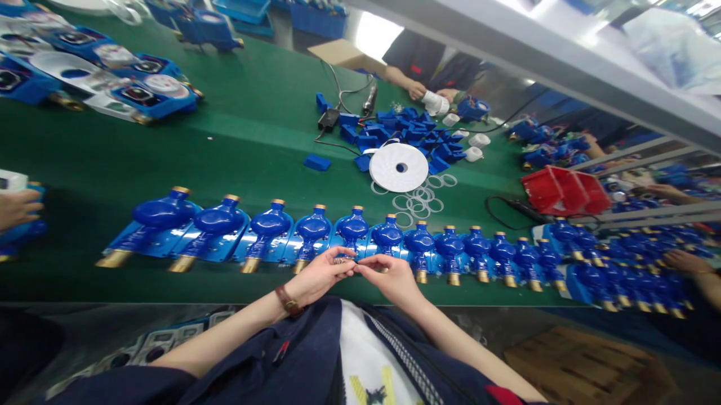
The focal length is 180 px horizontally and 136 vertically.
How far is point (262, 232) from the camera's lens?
36.3cm

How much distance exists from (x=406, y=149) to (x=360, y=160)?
15.6 centimetres

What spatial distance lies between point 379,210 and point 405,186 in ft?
0.439

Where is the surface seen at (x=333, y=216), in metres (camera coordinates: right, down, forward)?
(-0.087, 0.045, 0.512)

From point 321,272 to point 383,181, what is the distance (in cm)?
39.5

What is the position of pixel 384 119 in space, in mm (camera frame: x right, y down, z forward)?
(78, -435, 687)

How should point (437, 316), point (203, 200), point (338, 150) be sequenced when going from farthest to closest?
point (338, 150), point (203, 200), point (437, 316)

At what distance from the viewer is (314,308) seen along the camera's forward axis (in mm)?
265

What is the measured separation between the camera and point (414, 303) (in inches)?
9.70

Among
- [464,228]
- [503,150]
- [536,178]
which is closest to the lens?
[464,228]

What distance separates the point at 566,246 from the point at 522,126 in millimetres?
781

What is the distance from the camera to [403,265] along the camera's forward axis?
27.7 cm

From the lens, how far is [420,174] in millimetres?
594

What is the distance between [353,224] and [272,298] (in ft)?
0.744

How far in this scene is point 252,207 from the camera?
45.7 centimetres

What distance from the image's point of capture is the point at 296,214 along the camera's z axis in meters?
0.484

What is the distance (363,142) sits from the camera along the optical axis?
2.103 ft

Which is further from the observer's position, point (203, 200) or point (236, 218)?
point (203, 200)

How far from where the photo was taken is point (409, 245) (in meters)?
0.464

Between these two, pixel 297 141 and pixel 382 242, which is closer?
pixel 382 242

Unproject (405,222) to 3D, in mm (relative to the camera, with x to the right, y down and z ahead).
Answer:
(132, 77, 575)

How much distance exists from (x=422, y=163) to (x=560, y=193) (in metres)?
0.596
